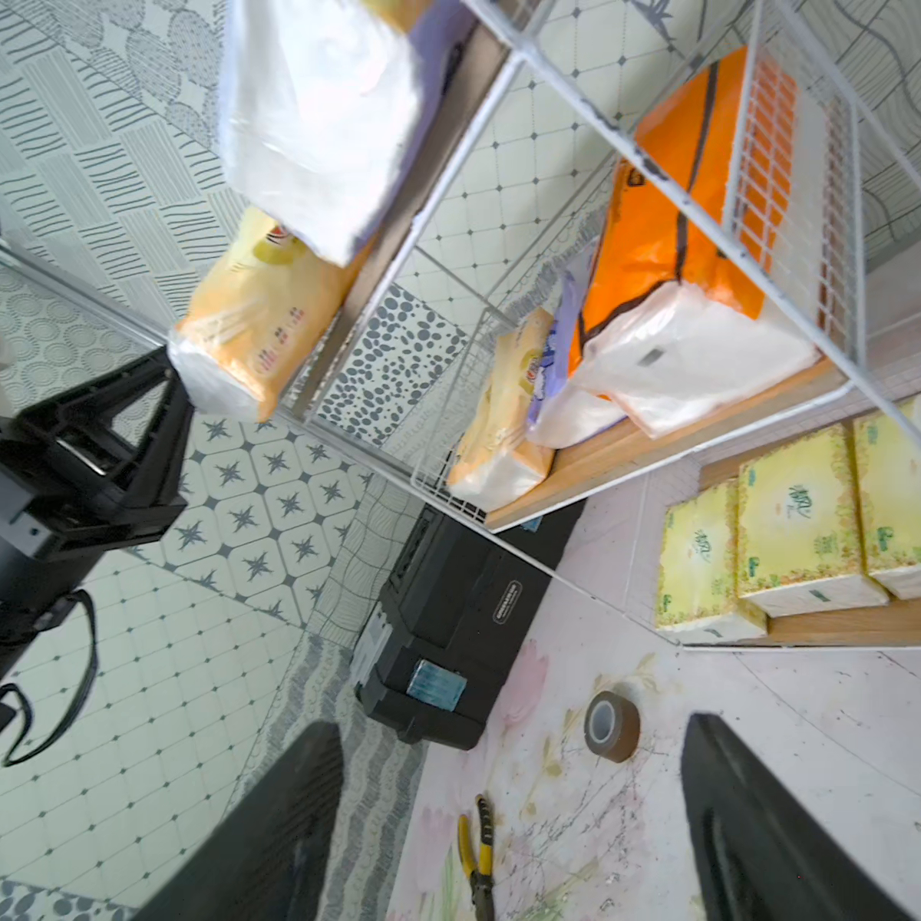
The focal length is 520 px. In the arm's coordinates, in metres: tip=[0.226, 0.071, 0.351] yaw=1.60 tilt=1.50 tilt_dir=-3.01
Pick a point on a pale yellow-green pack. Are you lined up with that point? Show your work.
Pale yellow-green pack: at (803, 570)
Going straight down, the gripper lands: right of the picture
Error right in the picture ≈ -0.015 m
Error up in the picture ≈ 0.218 m
Picture right, in the arm's axes = (cos(yaw), sin(yaw)) = (cos(1.60), sin(1.60)) = (-0.029, 1.000)
Picture up, in the arm's axes = (-sin(yaw), cos(yaw)) = (-1.000, -0.029)
Move = error right × picture right + error up × picture up = -0.015 × (-0.029, 1.000) + 0.218 × (-1.000, -0.029) = (-0.218, -0.021) m
Goal = tip + move = (0.226, 0.071) + (-0.218, -0.021) = (0.008, 0.050) m
Distance to move = √((-0.218)² + (-0.021)²) = 0.219 m
Lined up (within 0.02 m)? 0.219 ≥ 0.02, so no
